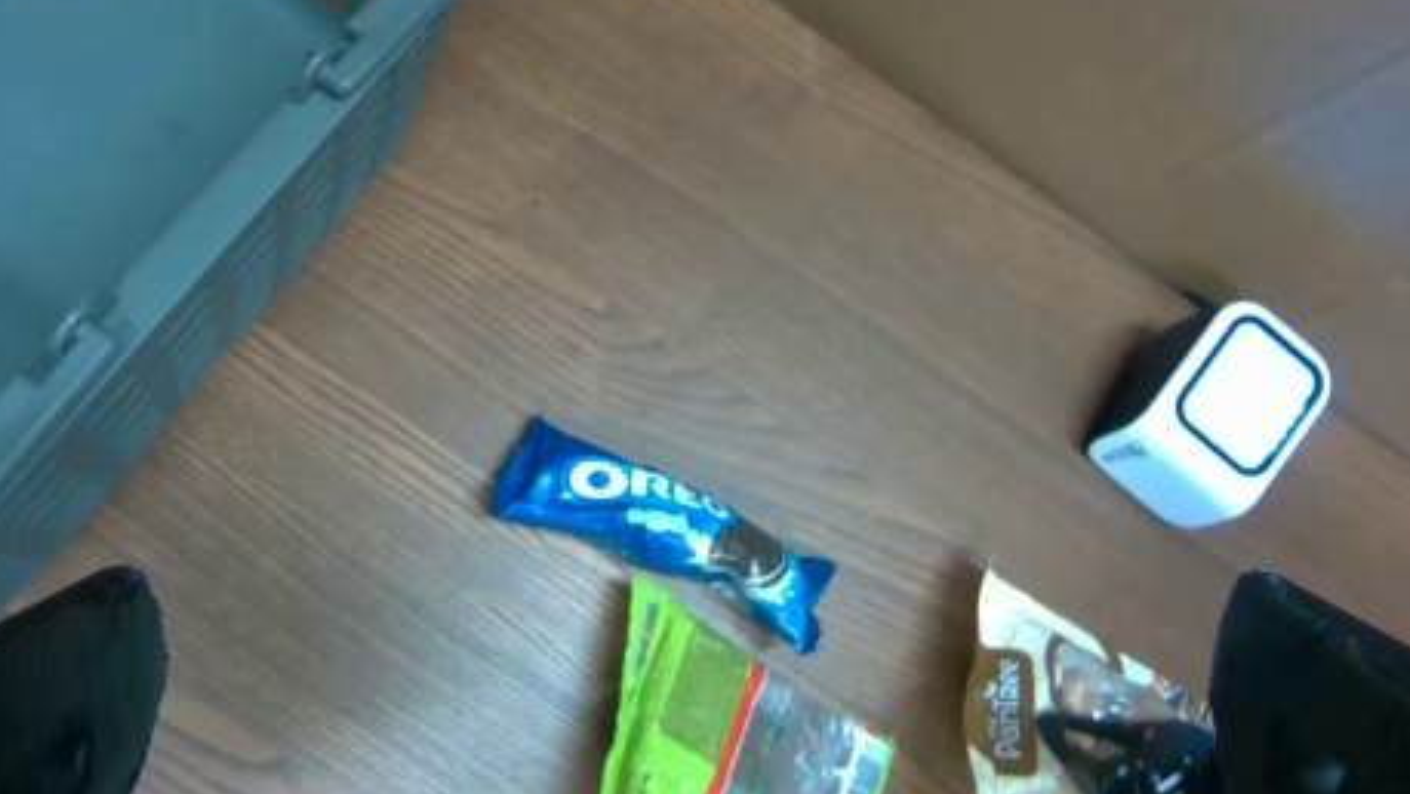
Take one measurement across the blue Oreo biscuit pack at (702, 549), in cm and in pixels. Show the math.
Real size ≈ 17.8 cm
Opposite edges: (510, 463), (816, 600)
Size in pixels = √((816 - 510)² + (600 - 463)²) = 335 px
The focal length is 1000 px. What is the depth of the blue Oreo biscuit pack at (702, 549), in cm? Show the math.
Depth = focal length × real size / size in pixels = 1000 × 17.8 / 335 = 53.1 cm
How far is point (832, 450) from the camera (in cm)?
60.5
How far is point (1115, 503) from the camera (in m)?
0.654
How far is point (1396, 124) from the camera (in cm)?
54.7
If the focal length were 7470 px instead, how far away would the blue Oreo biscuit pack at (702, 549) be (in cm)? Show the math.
Depth = focal length × real size / size in pixels = 7470 × 17.8 / 335 = 396.9 cm
